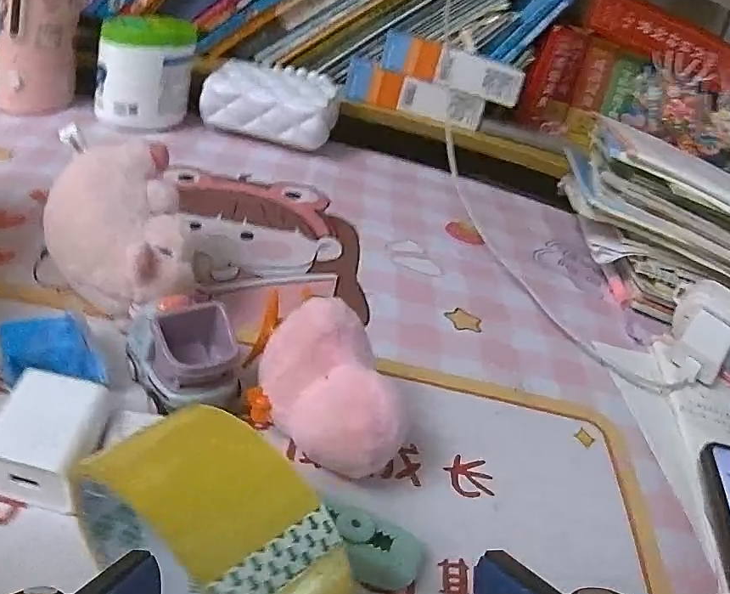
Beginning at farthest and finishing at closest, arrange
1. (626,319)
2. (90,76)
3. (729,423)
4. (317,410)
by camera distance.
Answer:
(90,76) → (626,319) → (729,423) → (317,410)

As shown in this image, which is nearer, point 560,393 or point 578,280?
point 560,393

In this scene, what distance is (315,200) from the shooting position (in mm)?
514

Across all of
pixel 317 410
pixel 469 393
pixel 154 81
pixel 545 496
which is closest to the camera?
pixel 317 410

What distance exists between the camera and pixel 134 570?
0.368ft

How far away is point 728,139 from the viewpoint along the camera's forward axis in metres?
0.657

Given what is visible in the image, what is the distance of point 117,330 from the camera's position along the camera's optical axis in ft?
1.060

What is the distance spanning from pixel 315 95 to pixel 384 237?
0.591 ft

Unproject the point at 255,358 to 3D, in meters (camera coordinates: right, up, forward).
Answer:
(-0.052, -0.028, 0.295)

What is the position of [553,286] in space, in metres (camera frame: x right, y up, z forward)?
(0.152, 0.012, 0.500)

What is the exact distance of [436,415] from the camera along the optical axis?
331 millimetres

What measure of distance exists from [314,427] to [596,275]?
0.374 meters

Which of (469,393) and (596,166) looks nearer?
(469,393)

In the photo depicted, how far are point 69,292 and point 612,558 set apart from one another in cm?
32.7

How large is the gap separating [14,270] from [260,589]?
0.290m

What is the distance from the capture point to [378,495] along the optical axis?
275mm

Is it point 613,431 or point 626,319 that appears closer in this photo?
point 613,431

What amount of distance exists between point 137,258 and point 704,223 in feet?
1.390

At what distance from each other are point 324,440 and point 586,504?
14.9 cm

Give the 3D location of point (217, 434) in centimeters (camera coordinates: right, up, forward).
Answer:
(-4.2, -3.8, 17.3)

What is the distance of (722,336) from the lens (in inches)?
16.62

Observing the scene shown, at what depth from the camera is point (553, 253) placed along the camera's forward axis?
0.557 m

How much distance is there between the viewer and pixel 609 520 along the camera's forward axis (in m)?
0.296
